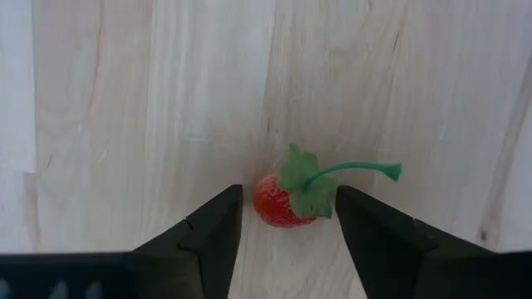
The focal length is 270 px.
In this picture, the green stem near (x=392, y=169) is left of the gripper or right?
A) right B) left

A

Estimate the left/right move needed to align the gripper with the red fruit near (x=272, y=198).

0.9 cm left

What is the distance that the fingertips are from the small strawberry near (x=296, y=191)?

1.8 cm

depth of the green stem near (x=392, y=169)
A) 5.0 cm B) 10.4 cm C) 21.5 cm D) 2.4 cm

B

